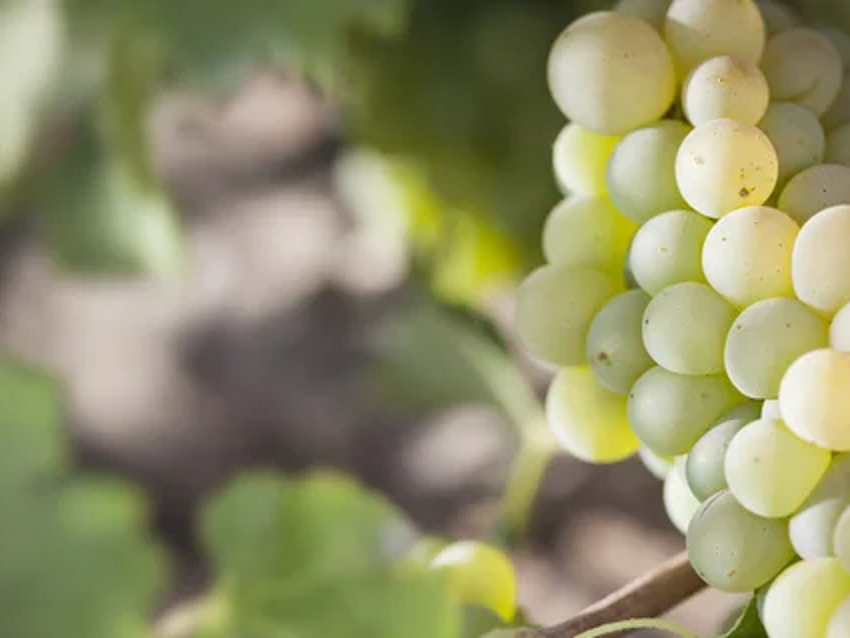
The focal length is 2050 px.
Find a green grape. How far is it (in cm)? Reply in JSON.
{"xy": [611, 73], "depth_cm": 25.2}
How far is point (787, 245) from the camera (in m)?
0.238
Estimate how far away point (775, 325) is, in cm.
23.4
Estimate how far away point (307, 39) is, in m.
0.324
